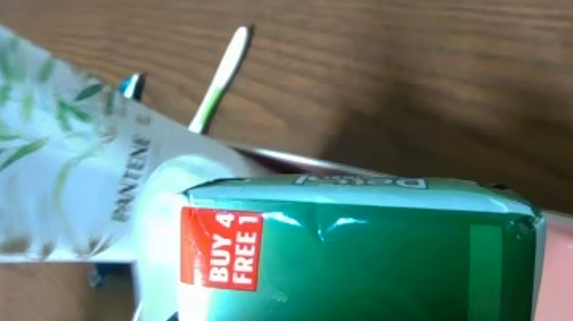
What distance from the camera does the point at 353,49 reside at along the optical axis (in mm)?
331

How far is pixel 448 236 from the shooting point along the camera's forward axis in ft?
0.219

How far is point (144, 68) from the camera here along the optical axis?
47.9 centimetres

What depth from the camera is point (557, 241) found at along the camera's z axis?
147 millimetres

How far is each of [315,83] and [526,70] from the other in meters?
0.138

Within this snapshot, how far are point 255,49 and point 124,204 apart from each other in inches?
8.88

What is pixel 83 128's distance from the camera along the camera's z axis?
0.183m

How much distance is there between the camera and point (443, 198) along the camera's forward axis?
69mm

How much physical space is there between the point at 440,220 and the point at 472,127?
0.707ft

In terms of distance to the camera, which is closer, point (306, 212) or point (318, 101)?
point (306, 212)

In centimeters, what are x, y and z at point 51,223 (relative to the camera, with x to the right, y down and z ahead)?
(-7.7, 2.1, 17.9)

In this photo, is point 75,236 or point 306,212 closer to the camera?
point 306,212

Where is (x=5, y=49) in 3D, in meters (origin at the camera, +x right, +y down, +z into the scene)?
(-0.085, -0.034, 0.168)

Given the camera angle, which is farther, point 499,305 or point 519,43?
point 519,43

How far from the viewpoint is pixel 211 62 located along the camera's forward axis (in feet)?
1.381

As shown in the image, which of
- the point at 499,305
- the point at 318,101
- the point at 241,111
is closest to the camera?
the point at 499,305

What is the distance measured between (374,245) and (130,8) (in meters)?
0.507

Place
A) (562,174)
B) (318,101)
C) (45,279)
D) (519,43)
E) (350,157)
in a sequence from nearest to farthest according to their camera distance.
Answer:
(562,174), (519,43), (350,157), (318,101), (45,279)

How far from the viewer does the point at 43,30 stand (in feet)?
2.076

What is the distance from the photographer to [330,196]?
72 millimetres

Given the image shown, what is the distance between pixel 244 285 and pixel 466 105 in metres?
0.229

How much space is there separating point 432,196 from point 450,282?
0.039ft

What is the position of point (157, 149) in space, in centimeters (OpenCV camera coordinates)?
(-4.8, -0.4, 20.1)
